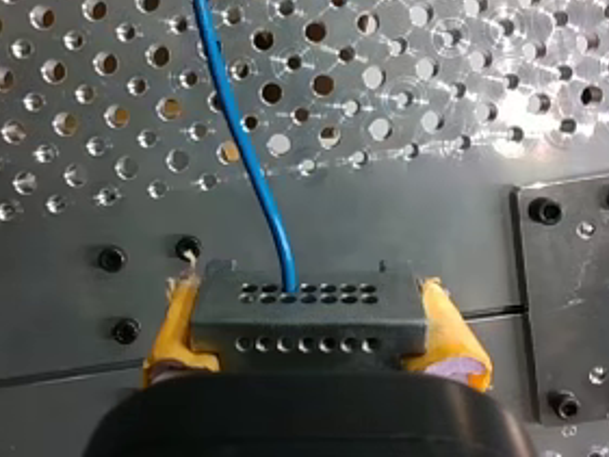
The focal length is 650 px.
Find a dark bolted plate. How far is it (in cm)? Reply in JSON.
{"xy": [588, 299], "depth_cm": 25.9}
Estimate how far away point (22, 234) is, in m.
0.259
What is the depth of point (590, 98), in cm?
25.0
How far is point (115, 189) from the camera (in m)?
0.256
